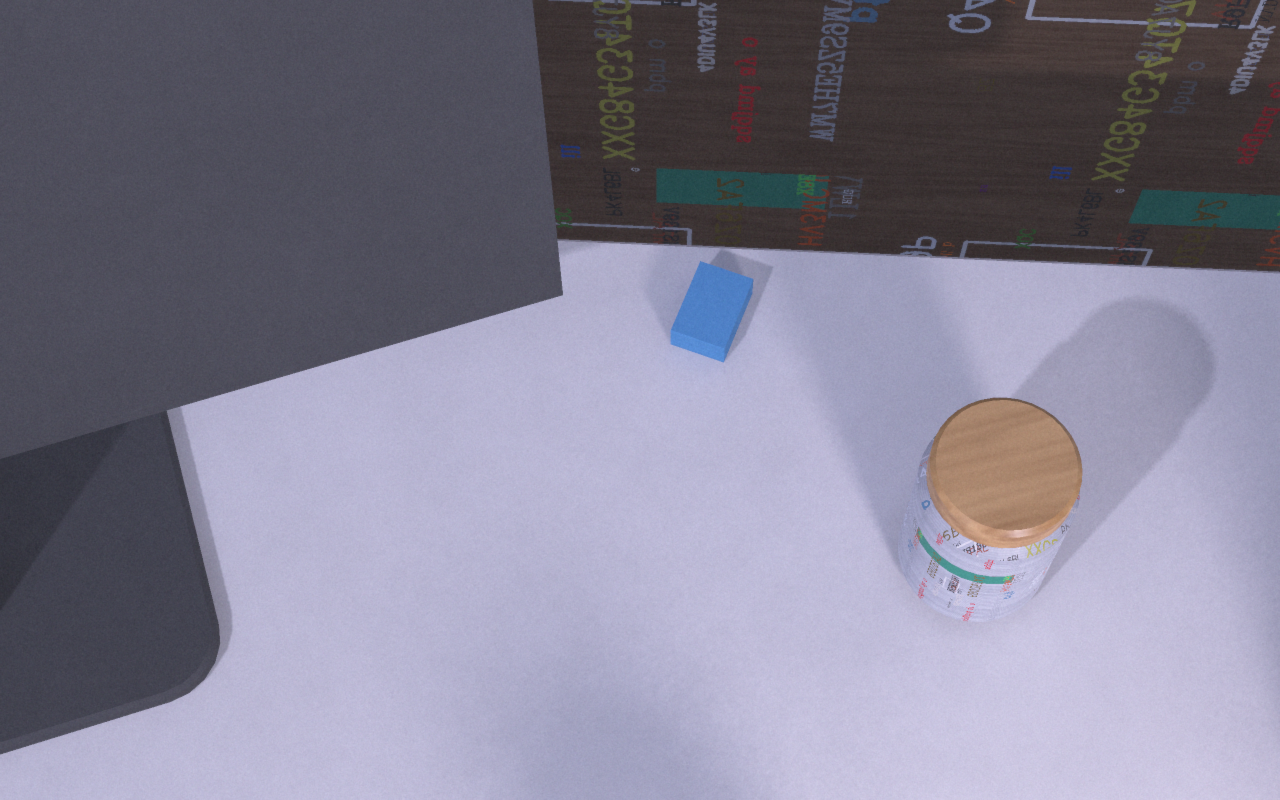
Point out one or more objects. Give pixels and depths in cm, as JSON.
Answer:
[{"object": "block", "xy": [711, 311], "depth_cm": 84.5}]

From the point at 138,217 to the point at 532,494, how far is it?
0.247 meters

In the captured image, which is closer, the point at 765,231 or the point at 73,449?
the point at 73,449

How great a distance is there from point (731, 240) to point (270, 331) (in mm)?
810

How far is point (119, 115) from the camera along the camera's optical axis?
580 millimetres

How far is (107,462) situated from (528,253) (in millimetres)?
219

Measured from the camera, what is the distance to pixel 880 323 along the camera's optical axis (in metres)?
0.857

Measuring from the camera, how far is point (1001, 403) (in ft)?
2.410

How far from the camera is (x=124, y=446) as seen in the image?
0.827 meters

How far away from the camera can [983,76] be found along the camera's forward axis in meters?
1.283

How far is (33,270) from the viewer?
0.637m

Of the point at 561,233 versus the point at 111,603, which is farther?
the point at 561,233

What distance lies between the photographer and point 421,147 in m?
0.645

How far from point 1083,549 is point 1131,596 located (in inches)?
1.06

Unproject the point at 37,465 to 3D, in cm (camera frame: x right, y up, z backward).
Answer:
(-25.0, -2.7, -82.4)

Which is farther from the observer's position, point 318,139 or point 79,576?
point 79,576

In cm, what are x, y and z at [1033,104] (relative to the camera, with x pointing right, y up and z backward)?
(25.9, 19.5, -130.9)

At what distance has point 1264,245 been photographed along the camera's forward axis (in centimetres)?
145.8
